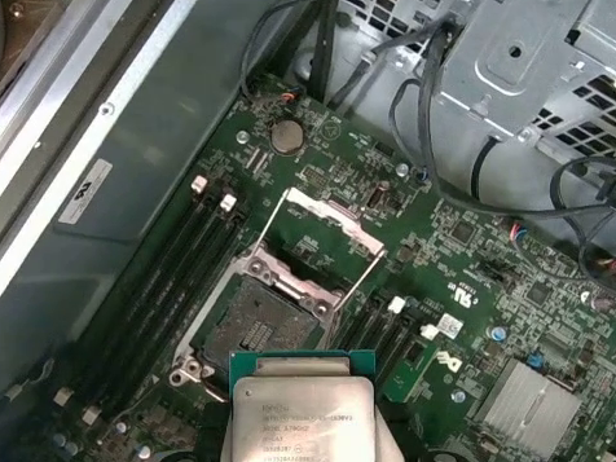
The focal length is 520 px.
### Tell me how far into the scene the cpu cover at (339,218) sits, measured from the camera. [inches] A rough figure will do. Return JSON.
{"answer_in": 12}

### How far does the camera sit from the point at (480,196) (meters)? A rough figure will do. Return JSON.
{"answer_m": 0.34}

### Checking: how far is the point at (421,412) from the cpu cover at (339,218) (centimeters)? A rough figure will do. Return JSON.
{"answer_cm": 13}

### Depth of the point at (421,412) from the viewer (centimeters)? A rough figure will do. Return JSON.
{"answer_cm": 31}

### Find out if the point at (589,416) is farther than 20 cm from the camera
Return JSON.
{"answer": true}

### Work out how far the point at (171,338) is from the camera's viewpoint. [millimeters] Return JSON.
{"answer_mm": 308}

